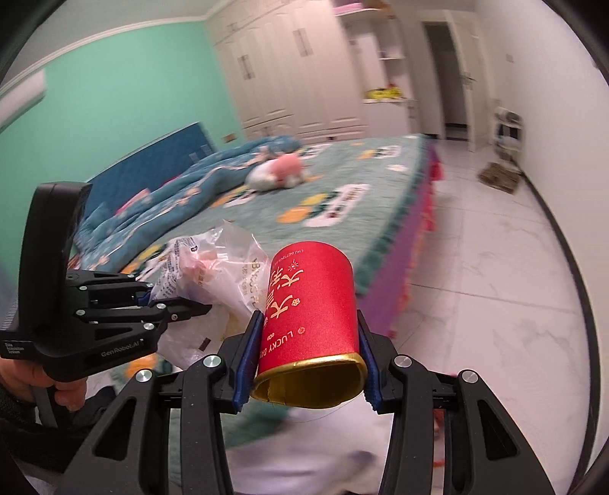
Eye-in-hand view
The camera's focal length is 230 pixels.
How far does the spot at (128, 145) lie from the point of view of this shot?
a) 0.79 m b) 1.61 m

b)

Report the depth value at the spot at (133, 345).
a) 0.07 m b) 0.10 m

b)

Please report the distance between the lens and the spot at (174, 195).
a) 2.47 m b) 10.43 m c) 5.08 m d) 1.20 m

d)

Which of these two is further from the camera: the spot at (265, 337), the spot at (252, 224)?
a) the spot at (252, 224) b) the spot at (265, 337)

a)

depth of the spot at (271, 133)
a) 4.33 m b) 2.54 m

b)

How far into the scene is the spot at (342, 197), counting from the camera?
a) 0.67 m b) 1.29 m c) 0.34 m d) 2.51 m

a)

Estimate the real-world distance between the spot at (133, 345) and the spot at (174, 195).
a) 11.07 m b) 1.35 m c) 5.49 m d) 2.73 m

b)

